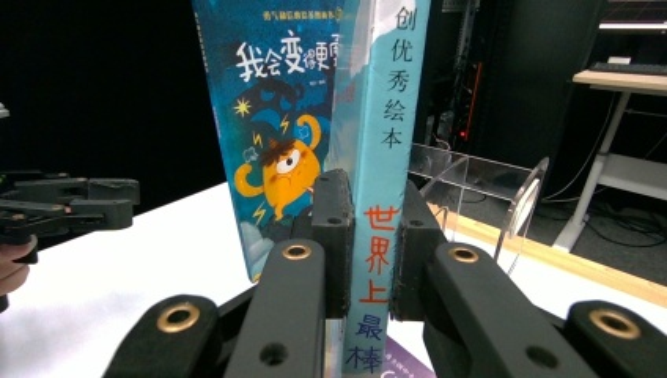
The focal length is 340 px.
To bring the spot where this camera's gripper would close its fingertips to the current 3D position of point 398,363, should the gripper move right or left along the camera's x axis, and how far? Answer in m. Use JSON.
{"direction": "right", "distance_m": 0.039}

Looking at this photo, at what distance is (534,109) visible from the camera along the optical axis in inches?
61.34

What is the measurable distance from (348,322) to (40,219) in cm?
25.9

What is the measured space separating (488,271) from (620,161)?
73.60 inches

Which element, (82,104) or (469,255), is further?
(82,104)

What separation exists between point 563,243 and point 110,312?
1.72m

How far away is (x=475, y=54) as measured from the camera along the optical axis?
1.80m

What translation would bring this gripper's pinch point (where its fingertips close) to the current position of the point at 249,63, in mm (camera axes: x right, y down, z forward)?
(-85, -120, 199)

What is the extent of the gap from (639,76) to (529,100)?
411 mm

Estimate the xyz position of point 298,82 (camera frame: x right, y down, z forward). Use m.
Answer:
(-0.035, -0.108, 0.348)

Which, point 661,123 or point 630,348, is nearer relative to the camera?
point 630,348

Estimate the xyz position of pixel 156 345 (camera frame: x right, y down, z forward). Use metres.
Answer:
(-0.026, 0.023, 0.051)

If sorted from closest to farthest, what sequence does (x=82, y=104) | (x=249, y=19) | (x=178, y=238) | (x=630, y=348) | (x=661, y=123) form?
(x=630, y=348) → (x=249, y=19) → (x=178, y=238) → (x=82, y=104) → (x=661, y=123)

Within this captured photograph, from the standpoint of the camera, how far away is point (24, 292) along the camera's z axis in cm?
37.6

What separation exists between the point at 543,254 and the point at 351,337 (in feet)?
1.45

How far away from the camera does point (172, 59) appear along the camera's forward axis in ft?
3.11

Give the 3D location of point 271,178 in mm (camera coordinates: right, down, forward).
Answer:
(-64, -10, 360)

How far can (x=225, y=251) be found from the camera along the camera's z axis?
0.44 m

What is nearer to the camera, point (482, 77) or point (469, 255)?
point (469, 255)

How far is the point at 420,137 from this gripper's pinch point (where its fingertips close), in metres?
1.58

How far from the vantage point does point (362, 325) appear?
0.09 m

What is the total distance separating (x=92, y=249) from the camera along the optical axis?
0.44m

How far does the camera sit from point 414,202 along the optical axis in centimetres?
9.2

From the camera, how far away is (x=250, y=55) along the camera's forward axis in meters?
0.31

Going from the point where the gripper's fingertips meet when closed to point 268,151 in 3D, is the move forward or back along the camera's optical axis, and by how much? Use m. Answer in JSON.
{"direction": "forward", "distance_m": 0.236}

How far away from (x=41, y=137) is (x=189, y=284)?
687 mm

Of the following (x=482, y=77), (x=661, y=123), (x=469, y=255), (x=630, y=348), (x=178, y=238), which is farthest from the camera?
(x=482, y=77)
